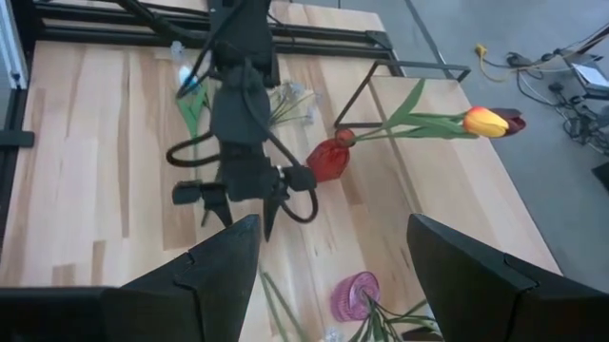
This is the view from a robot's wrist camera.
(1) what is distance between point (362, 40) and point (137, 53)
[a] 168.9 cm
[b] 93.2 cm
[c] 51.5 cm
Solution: c
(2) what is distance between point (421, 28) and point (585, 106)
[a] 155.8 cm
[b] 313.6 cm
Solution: a
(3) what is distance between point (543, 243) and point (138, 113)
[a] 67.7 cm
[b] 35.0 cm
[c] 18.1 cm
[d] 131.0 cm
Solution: a
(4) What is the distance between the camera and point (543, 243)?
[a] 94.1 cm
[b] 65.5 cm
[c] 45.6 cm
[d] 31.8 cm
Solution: c
